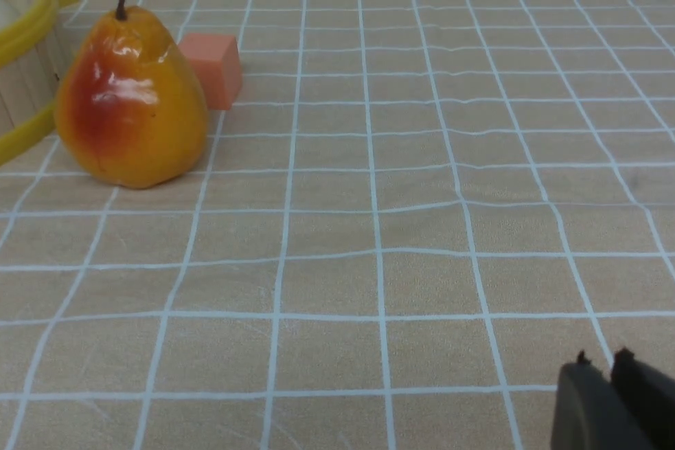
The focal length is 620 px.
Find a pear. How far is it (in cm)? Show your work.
Location: (131, 114)
Edges: (62, 143), (187, 63)
Size in pixels = √((187 − 62)² + (143 − 63)²) = 148 px
Real size ≈ 7.8 cm
Depth = focal length × real size ÷ size in pixels = 620 × 7.8 ÷ 148 = 32.7 cm
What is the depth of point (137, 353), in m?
0.268
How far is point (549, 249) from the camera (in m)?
0.320
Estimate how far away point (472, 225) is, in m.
0.333
